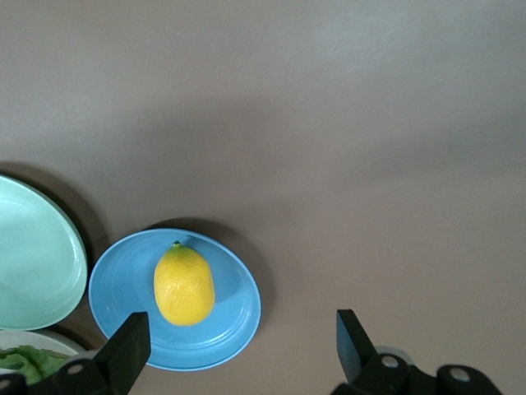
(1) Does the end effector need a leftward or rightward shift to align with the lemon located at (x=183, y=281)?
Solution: Left, as far as I can tell.
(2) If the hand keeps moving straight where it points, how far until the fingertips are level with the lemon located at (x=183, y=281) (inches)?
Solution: Around 5.9 inches forward.
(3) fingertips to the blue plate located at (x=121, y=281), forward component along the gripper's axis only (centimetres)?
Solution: The blue plate located at (x=121, y=281) is 20.2 centimetres ahead.
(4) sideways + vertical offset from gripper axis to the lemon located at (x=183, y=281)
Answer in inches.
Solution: To center the lemon located at (x=183, y=281) on the tool axis, the gripper moves 2.7 inches to the left and 1.6 inches down.
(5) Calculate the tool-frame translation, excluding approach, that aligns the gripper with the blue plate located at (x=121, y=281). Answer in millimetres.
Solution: The alignment correction needed for the blue plate located at (x=121, y=281) in the end effector's frame is 155 millimetres to the left and 61 millimetres down.
